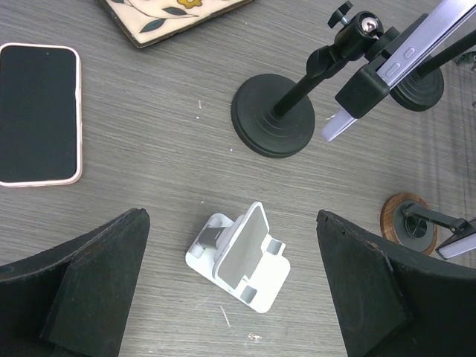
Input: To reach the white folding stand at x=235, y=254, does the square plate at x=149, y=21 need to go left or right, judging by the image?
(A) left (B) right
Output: (B) right
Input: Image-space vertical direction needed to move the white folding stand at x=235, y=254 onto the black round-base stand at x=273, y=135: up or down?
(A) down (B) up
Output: (B) up
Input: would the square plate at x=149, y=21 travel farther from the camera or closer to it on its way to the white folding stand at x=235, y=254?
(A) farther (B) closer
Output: (B) closer
